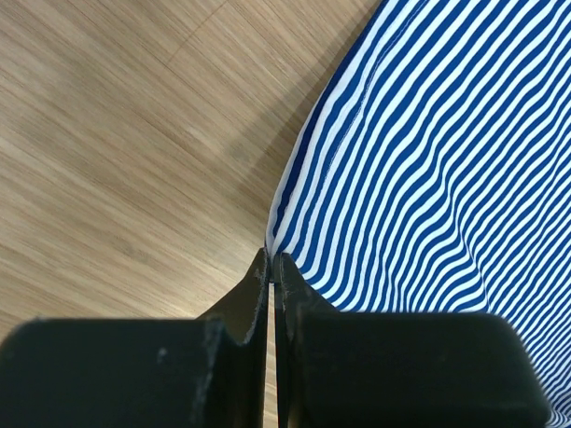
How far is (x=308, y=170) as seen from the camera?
0.189 metres

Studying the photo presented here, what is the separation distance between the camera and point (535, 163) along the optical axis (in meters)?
0.234

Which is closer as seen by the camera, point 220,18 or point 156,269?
point 220,18

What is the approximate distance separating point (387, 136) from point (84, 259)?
0.537 feet

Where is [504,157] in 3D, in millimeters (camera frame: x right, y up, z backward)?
(136, 35, -227)

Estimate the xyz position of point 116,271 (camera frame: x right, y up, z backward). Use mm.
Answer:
(-82, -28, -175)

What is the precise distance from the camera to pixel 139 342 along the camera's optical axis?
0.032 m

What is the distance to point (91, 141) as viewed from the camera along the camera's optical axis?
155 mm

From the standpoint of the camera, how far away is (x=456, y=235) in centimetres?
23.3

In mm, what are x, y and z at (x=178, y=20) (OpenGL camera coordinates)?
(-45, 81, -153)

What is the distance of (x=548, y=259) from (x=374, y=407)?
30.6 centimetres

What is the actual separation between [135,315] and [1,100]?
0.365ft

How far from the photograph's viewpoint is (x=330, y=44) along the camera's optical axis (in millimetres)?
178

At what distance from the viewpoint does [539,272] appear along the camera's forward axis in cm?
27.2

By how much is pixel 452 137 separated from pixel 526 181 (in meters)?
0.071

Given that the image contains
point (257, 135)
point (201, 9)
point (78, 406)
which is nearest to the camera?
point (78, 406)

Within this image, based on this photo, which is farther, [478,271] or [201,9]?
[478,271]

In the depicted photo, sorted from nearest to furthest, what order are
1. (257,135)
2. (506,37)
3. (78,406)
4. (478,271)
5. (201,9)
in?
(78,406) < (201,9) < (257,135) < (506,37) < (478,271)

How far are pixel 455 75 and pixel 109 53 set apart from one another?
0.566ft

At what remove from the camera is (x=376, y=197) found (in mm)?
206

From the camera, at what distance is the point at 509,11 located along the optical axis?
0.641ft

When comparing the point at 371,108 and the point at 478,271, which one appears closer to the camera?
the point at 371,108

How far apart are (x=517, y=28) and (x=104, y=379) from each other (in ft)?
0.819
